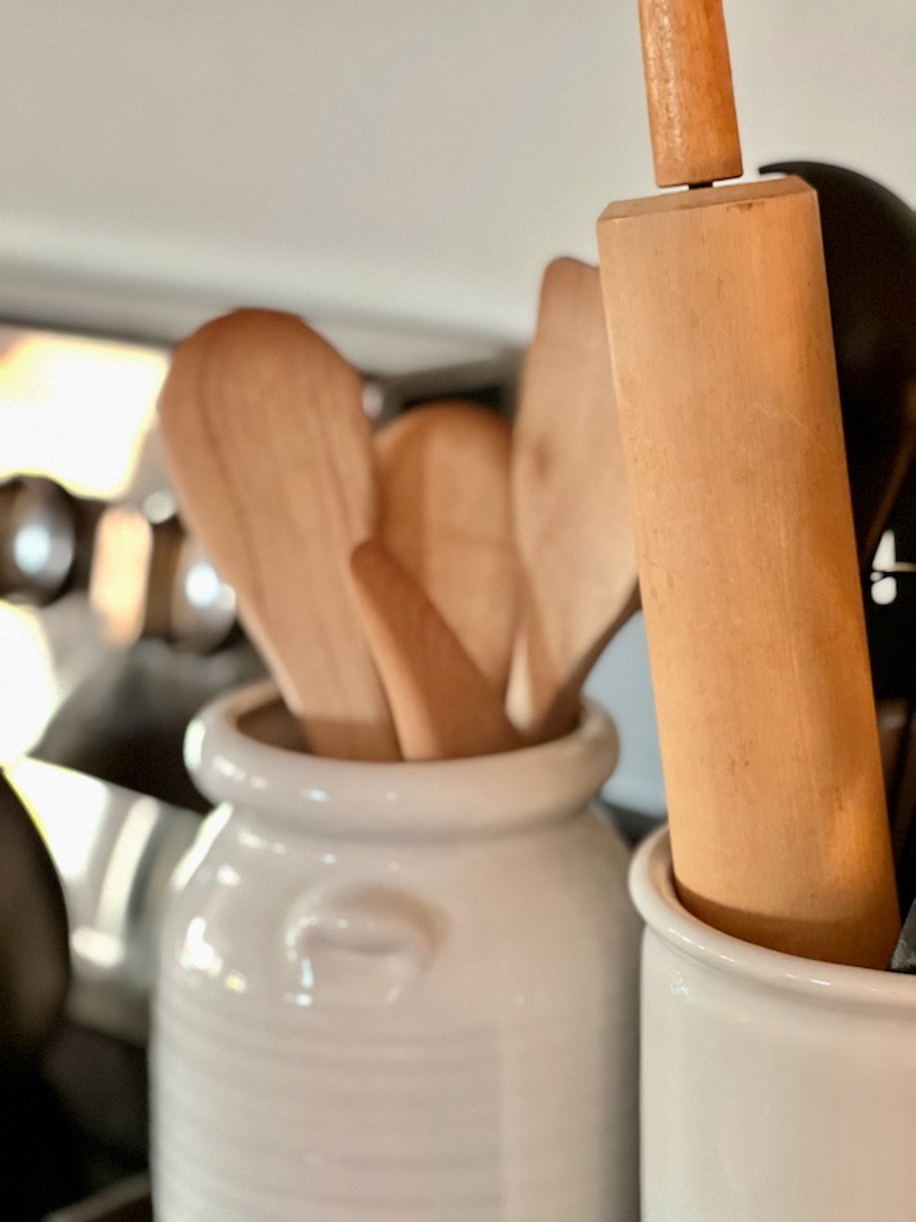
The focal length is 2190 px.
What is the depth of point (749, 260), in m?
0.545
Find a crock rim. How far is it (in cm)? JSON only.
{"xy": [396, 782], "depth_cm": 65.3}
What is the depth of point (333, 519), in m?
0.699
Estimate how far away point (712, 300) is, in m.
0.548
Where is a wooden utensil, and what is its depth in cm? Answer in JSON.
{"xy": [567, 505], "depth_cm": 67.6}
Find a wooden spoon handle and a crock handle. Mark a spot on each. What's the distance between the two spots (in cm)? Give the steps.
Wooden spoon handle: at (424, 667), depth ≈ 65.9 cm
Crock handle: at (360, 945), depth ≈ 64.8 cm
Difference across the image ≈ 8.4 cm
Depth difference = 65.9 − 64.8 = 1.1 cm
Distance = √(difference across the image² + depth difference²) = √(8.4² + 1.1²) = 8.5 cm
